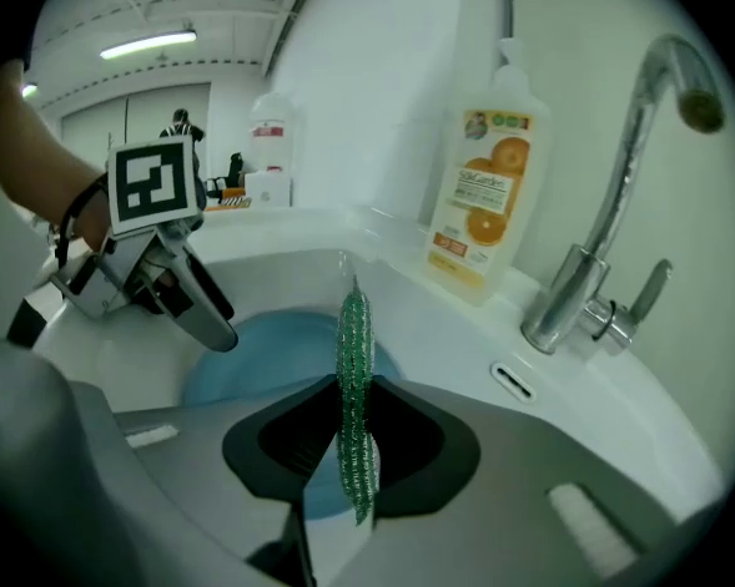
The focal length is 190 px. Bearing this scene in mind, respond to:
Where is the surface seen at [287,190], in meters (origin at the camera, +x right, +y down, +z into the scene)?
(-0.497, -0.647, 1.028)

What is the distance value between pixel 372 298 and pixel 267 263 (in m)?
0.165

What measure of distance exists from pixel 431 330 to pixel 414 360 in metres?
0.046

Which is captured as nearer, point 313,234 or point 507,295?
point 507,295

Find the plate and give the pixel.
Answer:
(243, 358)

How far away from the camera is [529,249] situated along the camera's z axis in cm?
19.9

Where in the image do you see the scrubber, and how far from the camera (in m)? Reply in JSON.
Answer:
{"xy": [355, 372], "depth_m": 0.098}

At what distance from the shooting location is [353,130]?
429mm

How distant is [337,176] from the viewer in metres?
0.543

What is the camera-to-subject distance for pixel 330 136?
0.538 m

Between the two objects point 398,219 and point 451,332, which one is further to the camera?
point 398,219

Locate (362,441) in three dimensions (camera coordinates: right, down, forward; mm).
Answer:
(-2, 80, 87)

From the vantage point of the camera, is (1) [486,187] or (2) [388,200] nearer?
(1) [486,187]

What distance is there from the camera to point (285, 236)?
31.3 cm

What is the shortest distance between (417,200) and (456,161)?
16.7 centimetres

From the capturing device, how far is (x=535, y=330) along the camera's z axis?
158mm

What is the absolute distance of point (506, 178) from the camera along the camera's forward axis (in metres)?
0.130

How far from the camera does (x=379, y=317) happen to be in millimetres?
275

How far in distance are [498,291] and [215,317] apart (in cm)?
31.9
